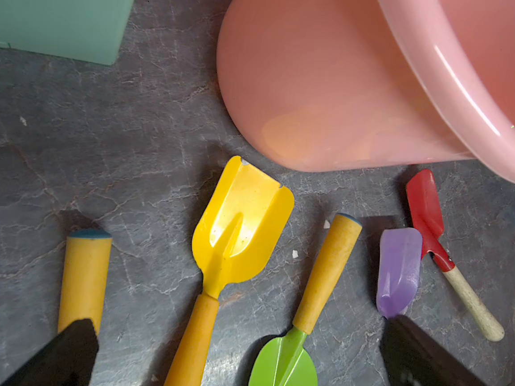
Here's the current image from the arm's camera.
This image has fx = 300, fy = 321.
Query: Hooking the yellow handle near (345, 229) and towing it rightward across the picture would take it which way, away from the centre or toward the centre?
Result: away from the centre
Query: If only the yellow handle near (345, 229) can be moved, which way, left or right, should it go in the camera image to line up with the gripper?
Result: left
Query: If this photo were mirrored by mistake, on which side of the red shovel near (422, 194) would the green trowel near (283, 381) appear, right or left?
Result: right
